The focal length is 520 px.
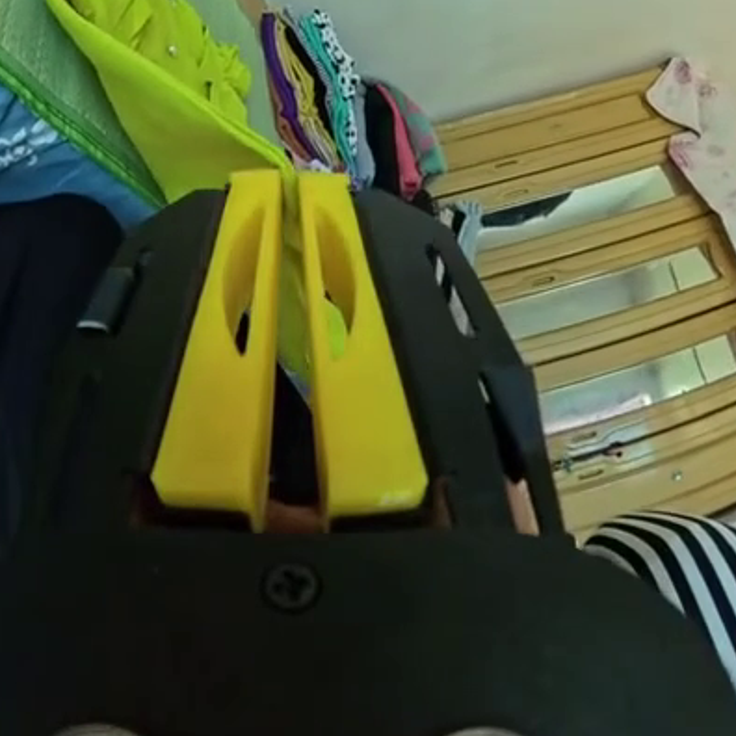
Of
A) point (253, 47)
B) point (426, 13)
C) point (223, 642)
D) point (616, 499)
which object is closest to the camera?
point (223, 642)

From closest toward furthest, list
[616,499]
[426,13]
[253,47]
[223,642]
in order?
1. [223,642]
2. [253,47]
3. [426,13]
4. [616,499]

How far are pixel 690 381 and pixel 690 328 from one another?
0.21m

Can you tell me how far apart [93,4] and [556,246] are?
6.458 ft

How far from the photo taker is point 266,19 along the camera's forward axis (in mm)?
1221

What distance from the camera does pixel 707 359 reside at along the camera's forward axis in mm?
1924

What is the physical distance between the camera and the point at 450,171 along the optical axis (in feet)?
6.92

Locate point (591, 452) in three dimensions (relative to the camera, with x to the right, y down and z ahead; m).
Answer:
(0.829, 0.352, 1.927)

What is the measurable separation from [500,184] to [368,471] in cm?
220.9

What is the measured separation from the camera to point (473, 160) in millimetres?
2109

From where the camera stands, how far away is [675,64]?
6.412 feet

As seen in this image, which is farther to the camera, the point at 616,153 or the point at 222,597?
the point at 616,153

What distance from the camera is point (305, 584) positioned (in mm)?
61

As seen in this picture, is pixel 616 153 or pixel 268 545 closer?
pixel 268 545

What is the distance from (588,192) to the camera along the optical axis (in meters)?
2.06

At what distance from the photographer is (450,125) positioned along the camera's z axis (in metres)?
2.16

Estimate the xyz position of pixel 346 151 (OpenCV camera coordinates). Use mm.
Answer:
(-53, -613, 1411)

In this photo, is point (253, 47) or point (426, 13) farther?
point (426, 13)

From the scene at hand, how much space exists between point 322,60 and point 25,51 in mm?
1071

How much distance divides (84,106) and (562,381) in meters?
1.91

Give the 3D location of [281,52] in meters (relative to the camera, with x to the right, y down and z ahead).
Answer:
(-0.222, -0.835, 1.213)

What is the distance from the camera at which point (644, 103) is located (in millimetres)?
2004

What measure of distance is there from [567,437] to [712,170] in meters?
1.26
